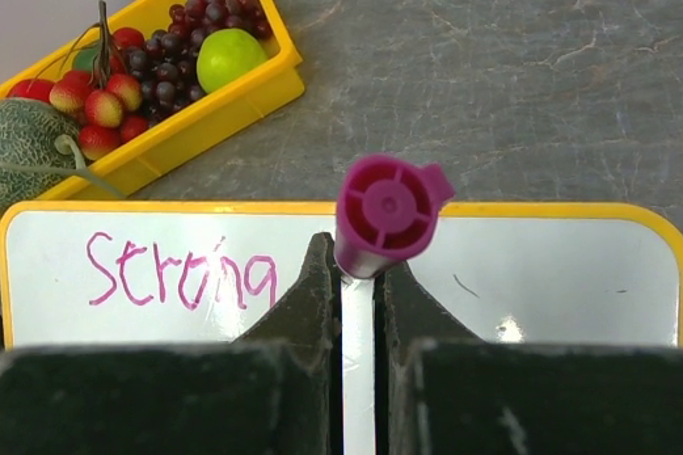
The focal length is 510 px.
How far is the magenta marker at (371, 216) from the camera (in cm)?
7.5
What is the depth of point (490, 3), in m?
0.499
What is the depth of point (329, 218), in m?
0.219
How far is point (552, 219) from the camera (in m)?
0.189
